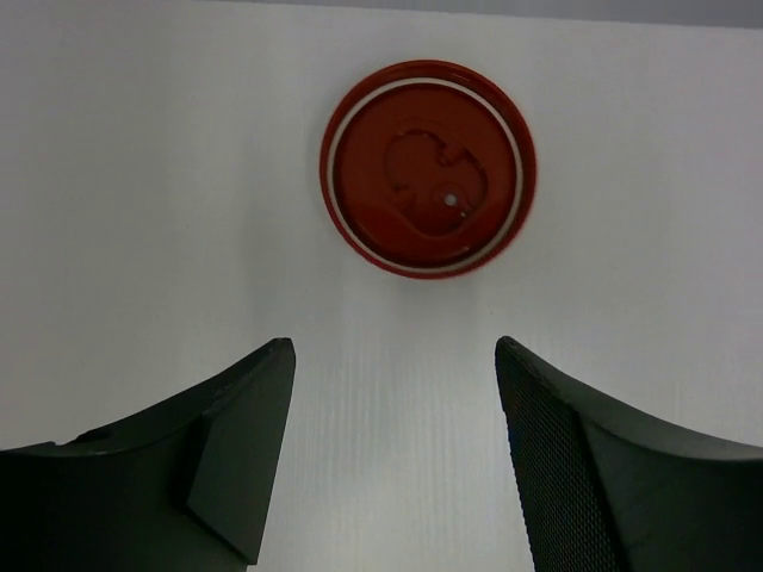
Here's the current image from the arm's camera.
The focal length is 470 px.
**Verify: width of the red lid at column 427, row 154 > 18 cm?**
No.

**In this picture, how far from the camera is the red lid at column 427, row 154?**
Somewhere near 25.2 cm.

